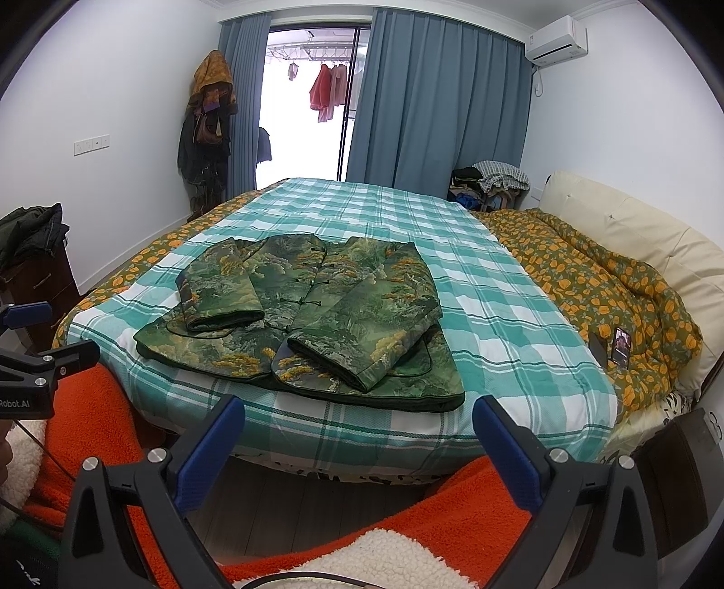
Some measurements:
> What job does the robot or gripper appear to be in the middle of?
It seems to be folding a piece of clothing laid out on a bed.
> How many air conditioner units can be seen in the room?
There is one air conditioner unit.
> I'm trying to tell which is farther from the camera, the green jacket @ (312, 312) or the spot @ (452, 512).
green jacket
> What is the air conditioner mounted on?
the white wall on the right
